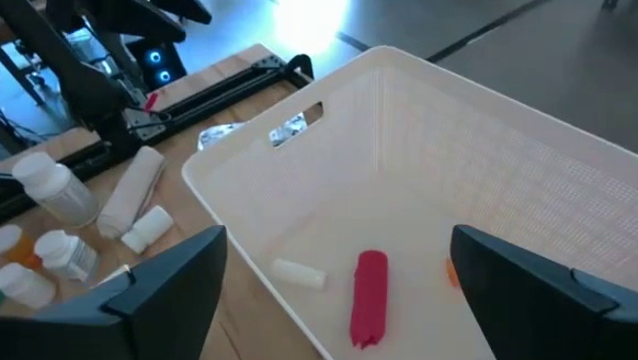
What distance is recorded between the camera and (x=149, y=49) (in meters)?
1.905

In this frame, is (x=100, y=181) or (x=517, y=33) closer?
(x=100, y=181)

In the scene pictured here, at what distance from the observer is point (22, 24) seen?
1.706 ft

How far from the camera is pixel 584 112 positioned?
1.798 meters

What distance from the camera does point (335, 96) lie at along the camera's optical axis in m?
0.437

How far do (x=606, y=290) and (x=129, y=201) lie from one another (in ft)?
2.028

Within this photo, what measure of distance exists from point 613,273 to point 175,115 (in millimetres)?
759

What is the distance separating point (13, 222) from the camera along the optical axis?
625 millimetres

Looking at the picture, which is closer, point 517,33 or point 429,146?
point 429,146

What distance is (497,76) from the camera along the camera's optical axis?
2.062m

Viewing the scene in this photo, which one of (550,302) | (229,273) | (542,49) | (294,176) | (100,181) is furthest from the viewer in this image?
(542,49)

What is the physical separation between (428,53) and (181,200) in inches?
81.66

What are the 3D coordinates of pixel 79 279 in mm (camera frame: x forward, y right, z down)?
(521, -356, 148)

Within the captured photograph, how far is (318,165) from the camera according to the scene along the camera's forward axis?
482 millimetres

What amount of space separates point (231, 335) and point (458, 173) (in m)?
0.360

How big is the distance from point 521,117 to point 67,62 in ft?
2.122

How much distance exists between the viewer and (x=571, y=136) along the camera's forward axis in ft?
1.093

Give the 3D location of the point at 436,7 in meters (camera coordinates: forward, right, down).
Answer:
(2.659, 0.872, -1.278)

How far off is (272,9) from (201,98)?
8.092 ft

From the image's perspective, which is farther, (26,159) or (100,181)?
(100,181)

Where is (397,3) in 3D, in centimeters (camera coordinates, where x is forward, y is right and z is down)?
(276.5, 60.3, -135.5)

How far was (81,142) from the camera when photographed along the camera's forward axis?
0.746 metres

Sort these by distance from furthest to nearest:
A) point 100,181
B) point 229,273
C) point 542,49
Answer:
point 542,49, point 100,181, point 229,273
